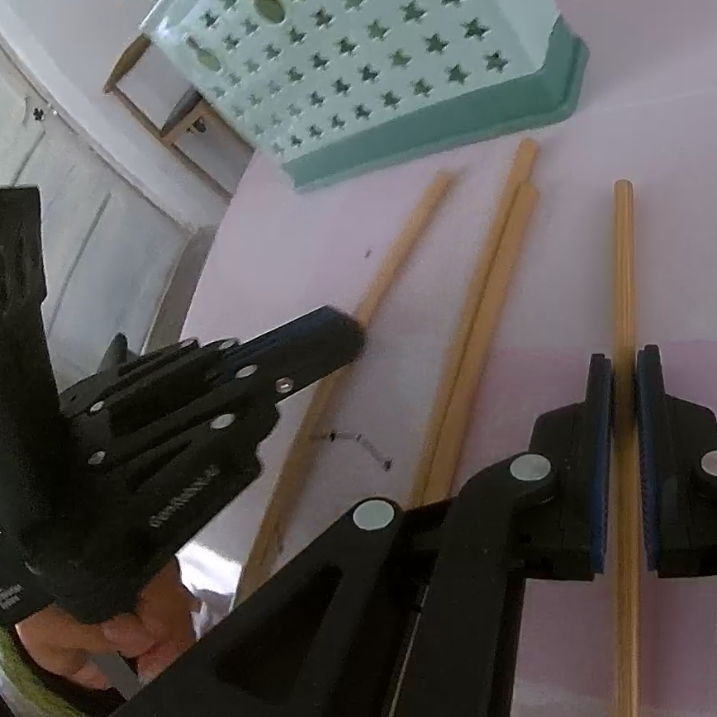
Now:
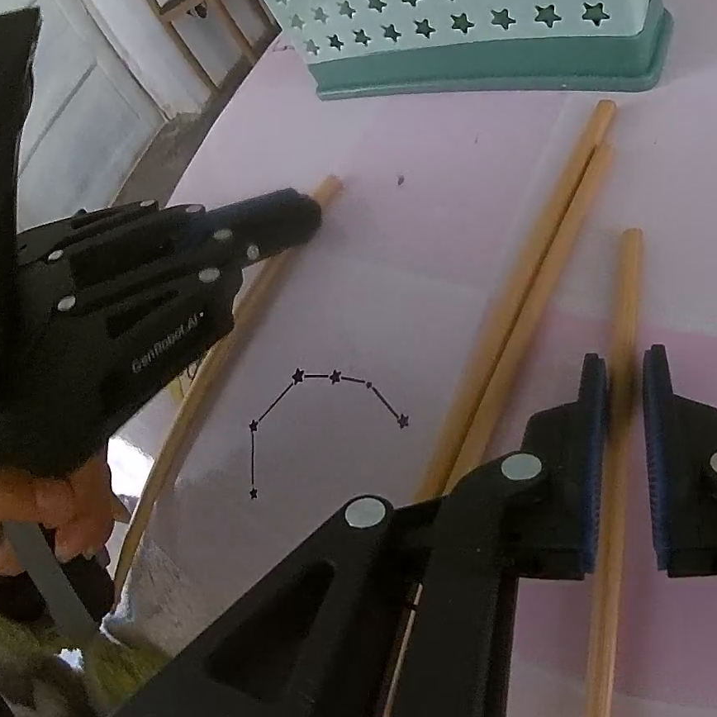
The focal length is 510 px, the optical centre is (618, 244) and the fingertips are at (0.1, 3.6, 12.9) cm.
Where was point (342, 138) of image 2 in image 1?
[319, 226]
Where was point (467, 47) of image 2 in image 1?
[402, 120]
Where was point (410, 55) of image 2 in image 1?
[359, 138]
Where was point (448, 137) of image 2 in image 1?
[403, 206]
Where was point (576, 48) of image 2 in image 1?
[491, 97]
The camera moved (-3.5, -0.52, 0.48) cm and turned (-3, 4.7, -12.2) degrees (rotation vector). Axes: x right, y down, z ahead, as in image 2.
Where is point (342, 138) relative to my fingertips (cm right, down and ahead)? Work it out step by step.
Same point in image 1: (319, 226)
Lens distortion: too large to triangulate
Depth ≈ 20.5 cm
Right of the camera ≈ -12.6 cm
Down from the camera ≈ -4.9 cm
From the fingertips = (right, down, depth) − fingertips = (-12.6, -4.9, 20.5) − (0.1, 3.6, 12.9) = (-12.7, -8.5, 7.6) cm
Between the fingers? no
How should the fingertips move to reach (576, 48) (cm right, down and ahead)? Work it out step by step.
Same point in image 1: (491, 97)
Lens distortion: small
With the camera's turn undone = (491, 97) rotated by (3, -4.7, 12.2) degrees = (482, 35)
Shift in x = 482 − 576 = -94 px
Pixels from centre = 482 − 618 = -136 px
Depth = (focal length × move right − pixels from centre × move ahead) / shift = (510 × (-3.5) − (-136) × 0.48) / (-94) = (-1785 − (-65.28)) / (-94) = -1719.72 / (-94) = 18.3 cm
Right of the camera ≈ -1.6 cm
Down from the camera ≈ -7.4 cm
From the fingertips = (right, down, depth) − fingertips = (-1.6, -7.4, 18.3) − (0.1, 3.6, 12.9) = (-1.7, -11.0, 5.4) cm
Between the fingers? no
